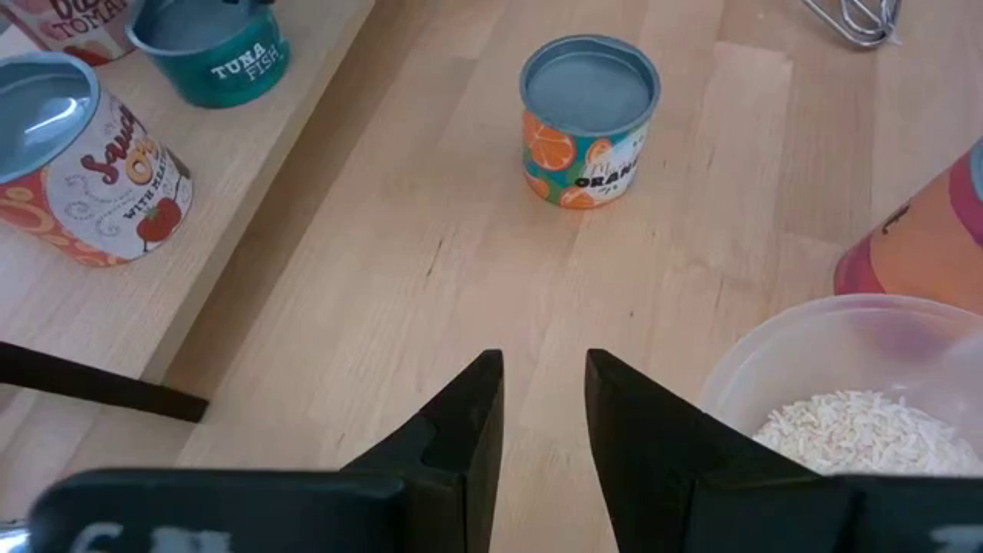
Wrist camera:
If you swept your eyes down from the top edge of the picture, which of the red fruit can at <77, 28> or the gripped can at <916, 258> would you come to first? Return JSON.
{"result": "the red fruit can"}

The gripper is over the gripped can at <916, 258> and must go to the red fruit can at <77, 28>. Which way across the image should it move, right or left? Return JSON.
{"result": "left"}

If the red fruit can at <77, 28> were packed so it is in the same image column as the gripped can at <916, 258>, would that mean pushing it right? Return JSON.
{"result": "yes"}

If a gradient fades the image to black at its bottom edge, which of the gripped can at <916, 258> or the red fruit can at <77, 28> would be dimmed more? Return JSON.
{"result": "the gripped can"}

